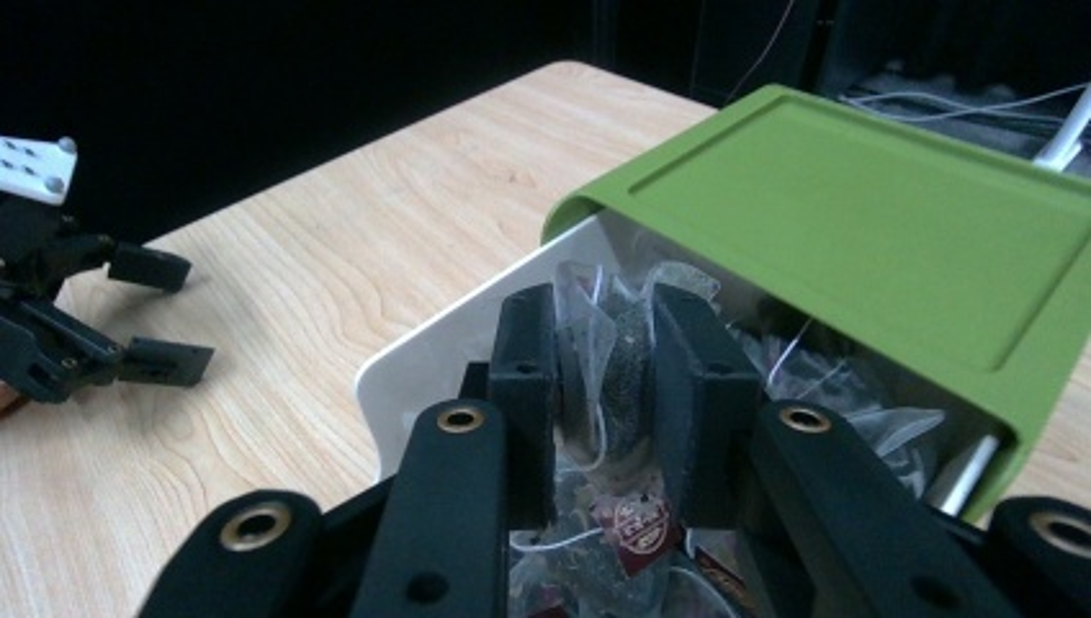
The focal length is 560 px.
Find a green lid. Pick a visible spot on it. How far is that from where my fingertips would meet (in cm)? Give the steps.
Where the fingertips would meet: pixel (588, 351), depth ≈ 11.2 cm
Green lid: pixel (891, 225), depth ≈ 17.9 cm
Forward = object depth − fingertip depth = 17.9 − 11.2 = 6.7 cm
Right of the fingertips ≈ 10.4 cm
Down from the fingertips ≈ -3.6 cm
Distance = √(forward² + right² + down²) = √(6.7² + 10.4² + (-3.6)²) = 12.9 cm
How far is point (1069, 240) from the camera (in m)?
0.169
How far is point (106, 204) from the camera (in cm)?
73.4
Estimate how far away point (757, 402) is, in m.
0.077
